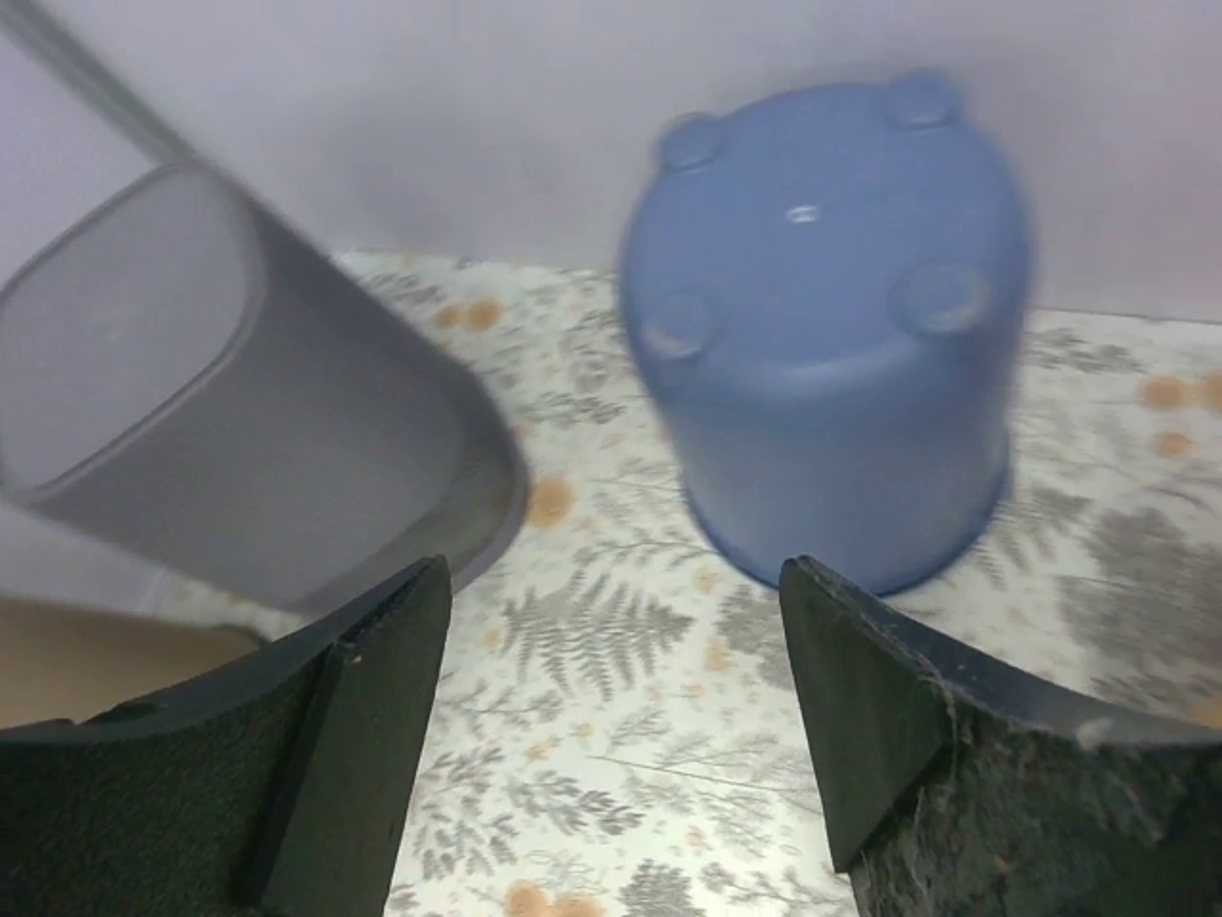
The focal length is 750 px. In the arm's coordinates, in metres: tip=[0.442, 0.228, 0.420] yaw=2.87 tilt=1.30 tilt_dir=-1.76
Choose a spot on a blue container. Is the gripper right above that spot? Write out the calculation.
Blue container: pixel (825, 268)
Going straight down, the gripper lands at: (802, 727)
Offset right in the picture ≈ 0.051 m
Offset up in the picture ≈ 0.168 m
Picture right, in the arm's axes = (cos(yaw), sin(yaw)) = (cos(2.87), sin(2.87)) = (-0.963, 0.268)
Picture up, in the arm's axes = (-sin(yaw), cos(yaw)) = (-0.268, -0.963)
Move = offset right × picture right + offset up × picture up = 0.051 × (-0.963, 0.268) + 0.168 × (-0.268, -0.963) = (-0.094, -0.148) m
Target = tip + move = (0.442, 0.228) + (-0.094, -0.148) = (0.348, 0.080) m
Length of the move = √((-0.094)² + (-0.148)²) = 0.175 m
Lined up (within 0.02 m)? 0.175 ≥ 0.02, so no
